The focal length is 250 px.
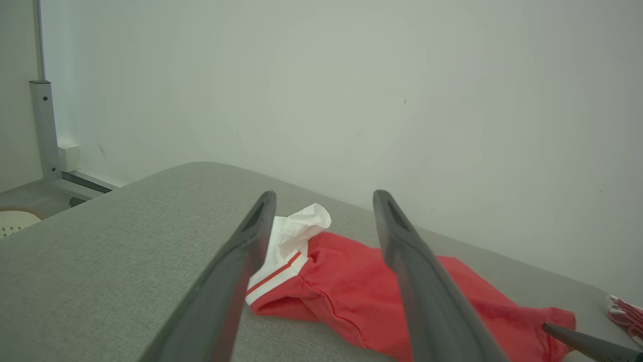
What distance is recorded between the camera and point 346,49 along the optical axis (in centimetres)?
59.1

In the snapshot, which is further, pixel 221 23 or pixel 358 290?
pixel 221 23

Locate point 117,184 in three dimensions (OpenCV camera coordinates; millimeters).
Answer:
(-734, -20, 837)

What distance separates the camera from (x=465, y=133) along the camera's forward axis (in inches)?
23.91

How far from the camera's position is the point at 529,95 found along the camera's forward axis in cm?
55.9

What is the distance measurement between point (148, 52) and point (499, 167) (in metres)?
1.02

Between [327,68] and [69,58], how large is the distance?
82.9 cm

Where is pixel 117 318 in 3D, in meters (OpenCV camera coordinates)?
(-0.184, 0.116, 0.206)

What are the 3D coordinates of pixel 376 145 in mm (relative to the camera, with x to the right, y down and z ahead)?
(145, -120, 651)

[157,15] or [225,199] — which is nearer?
[225,199]

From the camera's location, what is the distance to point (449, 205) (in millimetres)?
671

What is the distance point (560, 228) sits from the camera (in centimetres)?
64.1

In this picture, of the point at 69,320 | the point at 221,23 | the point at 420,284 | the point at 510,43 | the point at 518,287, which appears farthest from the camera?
the point at 221,23

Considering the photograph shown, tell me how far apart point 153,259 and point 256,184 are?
25.9 cm

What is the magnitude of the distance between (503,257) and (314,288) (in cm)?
49.7

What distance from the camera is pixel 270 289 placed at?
0.719 ft

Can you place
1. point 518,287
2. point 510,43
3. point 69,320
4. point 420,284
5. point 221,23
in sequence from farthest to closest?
1. point 221,23
2. point 510,43
3. point 518,287
4. point 69,320
5. point 420,284

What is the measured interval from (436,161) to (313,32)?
17.81 inches

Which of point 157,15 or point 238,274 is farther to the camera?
point 157,15

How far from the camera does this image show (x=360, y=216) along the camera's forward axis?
1.595 ft

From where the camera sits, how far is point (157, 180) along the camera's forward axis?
0.43 metres

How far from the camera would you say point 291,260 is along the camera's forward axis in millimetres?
232
